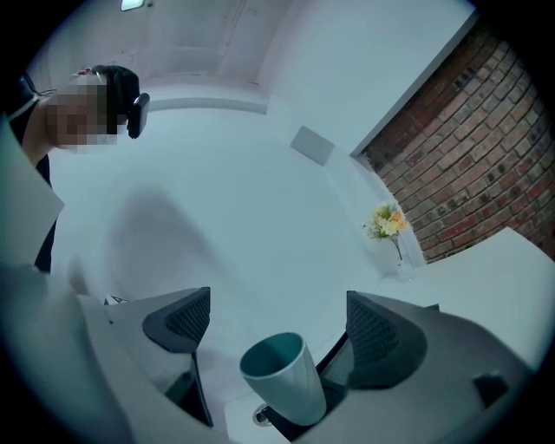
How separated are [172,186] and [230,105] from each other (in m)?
0.767

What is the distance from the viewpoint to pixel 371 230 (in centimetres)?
44.4

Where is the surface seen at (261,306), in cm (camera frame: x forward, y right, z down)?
(29.7, -4.1, 21.3)

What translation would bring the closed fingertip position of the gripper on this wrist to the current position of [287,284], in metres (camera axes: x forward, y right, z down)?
(0.241, 0.034, 0.123)

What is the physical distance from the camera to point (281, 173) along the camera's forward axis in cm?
55.3

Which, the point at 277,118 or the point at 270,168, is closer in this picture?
the point at 270,168

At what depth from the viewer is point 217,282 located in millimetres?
287

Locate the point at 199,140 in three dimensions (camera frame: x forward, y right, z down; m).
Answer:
(0.475, -0.347, -0.368)

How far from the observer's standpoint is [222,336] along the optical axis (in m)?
0.232

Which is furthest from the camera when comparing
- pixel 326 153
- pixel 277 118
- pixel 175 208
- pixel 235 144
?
pixel 277 118

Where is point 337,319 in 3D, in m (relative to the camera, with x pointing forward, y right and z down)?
(0.345, 0.195, 0.315)

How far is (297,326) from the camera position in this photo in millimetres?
300

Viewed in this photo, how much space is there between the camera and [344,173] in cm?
61.1

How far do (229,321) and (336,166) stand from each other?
2.590 feet

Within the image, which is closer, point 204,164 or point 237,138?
point 204,164

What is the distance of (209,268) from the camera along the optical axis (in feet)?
0.965

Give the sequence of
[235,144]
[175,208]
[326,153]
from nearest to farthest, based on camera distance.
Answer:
[175,208]
[235,144]
[326,153]

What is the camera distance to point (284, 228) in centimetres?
42.9

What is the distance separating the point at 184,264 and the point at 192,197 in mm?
201

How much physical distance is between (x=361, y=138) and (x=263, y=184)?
1.816 ft

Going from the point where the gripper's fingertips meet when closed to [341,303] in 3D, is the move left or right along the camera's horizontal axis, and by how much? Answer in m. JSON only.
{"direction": "right", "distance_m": 0.222}

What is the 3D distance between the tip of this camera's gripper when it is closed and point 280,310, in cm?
27.0

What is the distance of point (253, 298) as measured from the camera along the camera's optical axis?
0.300m

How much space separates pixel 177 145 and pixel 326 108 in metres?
0.824

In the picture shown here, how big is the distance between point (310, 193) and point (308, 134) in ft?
1.100

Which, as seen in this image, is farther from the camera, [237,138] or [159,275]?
[237,138]

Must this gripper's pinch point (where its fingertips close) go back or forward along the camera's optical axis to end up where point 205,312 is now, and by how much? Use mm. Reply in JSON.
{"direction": "back", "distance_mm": 38}
